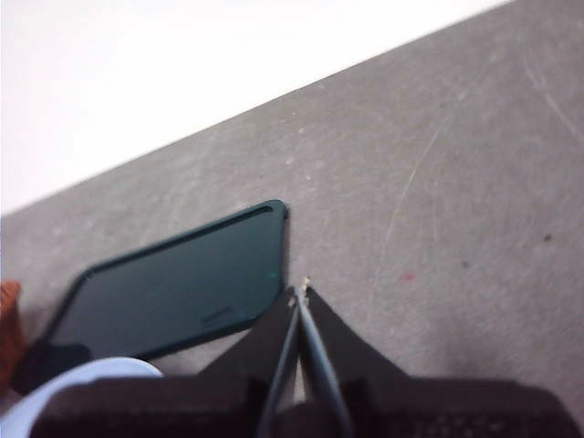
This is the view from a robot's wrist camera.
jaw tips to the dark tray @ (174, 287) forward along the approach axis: 23 centimeters
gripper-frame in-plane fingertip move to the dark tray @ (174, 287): left by 12 centimeters and down by 13 centimeters
